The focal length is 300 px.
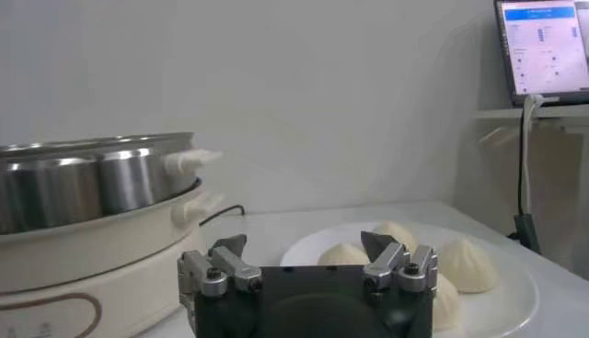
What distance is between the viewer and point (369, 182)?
77.4 centimetres

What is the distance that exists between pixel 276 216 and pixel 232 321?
0.61m

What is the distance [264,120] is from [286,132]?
6.1cm

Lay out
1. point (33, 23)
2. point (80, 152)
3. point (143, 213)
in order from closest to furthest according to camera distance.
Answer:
point (80, 152)
point (143, 213)
point (33, 23)

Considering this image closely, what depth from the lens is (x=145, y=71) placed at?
0.69 metres

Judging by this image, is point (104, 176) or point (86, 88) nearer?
point (104, 176)

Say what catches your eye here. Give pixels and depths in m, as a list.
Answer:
- baozi (467, 264): 0.383 m
- plate (525, 299): 0.334 m
- steamer (92, 220): 0.298 m

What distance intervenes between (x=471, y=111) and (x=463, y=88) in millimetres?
62

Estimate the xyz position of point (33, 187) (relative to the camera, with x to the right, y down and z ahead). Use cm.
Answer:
(-23.6, 1.2, 26.9)

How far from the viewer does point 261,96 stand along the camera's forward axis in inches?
28.55

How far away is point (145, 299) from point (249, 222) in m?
0.37

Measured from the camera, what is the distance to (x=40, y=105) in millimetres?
687

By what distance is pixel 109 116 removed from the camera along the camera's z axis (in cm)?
70.3

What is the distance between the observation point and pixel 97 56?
0.68 meters

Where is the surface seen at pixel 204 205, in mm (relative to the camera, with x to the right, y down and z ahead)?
(-118, 40, 389)

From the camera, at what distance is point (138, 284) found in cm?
33.4

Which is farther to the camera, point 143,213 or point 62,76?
point 62,76

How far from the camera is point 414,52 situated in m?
0.73
